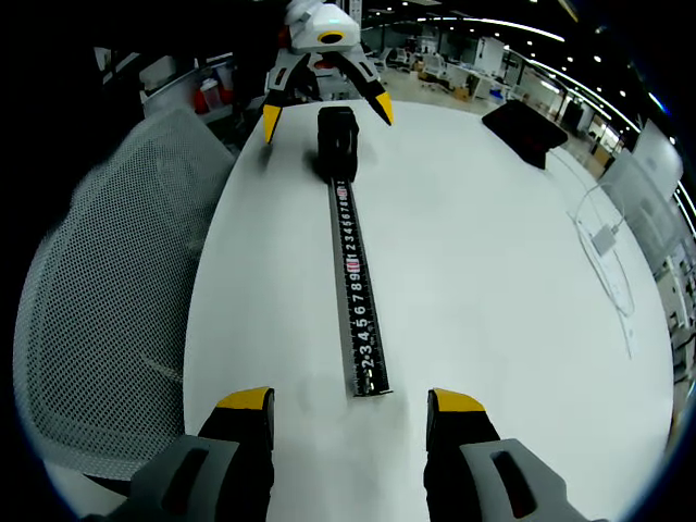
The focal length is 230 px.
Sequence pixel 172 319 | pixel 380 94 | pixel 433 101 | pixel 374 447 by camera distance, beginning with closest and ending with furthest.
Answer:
pixel 374 447 → pixel 172 319 → pixel 380 94 → pixel 433 101

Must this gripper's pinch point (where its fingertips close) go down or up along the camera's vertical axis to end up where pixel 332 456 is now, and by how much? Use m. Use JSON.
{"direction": "down", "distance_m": 0.060}

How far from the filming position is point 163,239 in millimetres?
189

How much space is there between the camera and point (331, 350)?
15.9 cm

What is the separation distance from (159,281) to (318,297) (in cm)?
16.8

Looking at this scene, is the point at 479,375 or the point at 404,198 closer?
the point at 479,375

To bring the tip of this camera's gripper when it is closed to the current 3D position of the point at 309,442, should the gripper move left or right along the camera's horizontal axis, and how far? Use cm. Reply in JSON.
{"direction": "left", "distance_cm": 3.1}

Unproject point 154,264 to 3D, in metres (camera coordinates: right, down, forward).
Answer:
(-0.199, -0.011, 0.174)

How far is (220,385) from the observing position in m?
0.141

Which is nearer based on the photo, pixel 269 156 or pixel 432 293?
pixel 432 293

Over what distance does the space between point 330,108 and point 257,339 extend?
27.9 centimetres

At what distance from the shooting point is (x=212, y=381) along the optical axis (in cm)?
14.3

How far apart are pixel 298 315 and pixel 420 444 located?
0.435 feet

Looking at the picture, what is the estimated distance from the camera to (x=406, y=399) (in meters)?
0.141

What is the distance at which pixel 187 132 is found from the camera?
0.738 ft

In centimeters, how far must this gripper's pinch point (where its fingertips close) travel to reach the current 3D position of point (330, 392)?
3.1

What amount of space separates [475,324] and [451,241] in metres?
0.085

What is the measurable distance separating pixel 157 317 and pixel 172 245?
8.4cm

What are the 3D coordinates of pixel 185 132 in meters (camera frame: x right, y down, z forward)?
(-0.236, -0.207, 0.220)

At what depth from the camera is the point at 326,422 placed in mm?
133

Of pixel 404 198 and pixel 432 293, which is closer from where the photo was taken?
pixel 432 293

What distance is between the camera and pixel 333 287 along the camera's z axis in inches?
7.26

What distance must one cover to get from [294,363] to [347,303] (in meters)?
0.060

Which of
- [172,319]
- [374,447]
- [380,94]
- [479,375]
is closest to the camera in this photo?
[374,447]

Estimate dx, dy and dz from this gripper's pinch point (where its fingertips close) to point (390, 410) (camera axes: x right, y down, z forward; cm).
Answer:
(2.4, 3.1, 1.2)

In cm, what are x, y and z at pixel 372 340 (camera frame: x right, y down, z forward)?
(1.6, 4.6, 15.8)

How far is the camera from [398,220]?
22.2 centimetres
